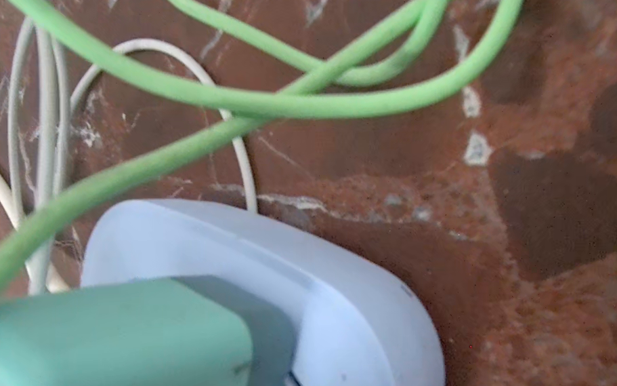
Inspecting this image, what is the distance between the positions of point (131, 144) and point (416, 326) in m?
0.125

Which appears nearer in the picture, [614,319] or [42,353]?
[42,353]

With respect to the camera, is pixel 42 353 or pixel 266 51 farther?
pixel 266 51

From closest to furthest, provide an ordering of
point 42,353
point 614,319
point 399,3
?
point 42,353 < point 614,319 < point 399,3

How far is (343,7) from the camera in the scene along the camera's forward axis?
0.120 metres

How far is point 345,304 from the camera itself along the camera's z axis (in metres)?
0.080

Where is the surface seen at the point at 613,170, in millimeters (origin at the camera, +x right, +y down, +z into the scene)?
(56, -4, 82)

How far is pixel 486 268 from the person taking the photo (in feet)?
0.310

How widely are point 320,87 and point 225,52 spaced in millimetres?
59

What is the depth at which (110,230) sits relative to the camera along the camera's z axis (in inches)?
4.73

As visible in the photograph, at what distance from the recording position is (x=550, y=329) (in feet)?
0.282

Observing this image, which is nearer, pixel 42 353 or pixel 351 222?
pixel 42 353

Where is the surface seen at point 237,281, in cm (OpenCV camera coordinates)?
(-1.4, 1.7, 9.4)

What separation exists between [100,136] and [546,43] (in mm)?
154

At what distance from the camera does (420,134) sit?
4.18 inches

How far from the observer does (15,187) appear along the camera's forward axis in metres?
0.221

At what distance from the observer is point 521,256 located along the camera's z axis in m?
0.090

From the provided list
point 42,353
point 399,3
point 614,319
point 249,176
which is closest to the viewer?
point 42,353

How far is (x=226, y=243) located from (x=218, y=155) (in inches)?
2.09

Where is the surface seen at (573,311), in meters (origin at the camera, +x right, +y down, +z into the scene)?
(0.052, 0.022, 0.084)

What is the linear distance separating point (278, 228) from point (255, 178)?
32mm

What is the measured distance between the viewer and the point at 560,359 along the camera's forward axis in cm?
8.4
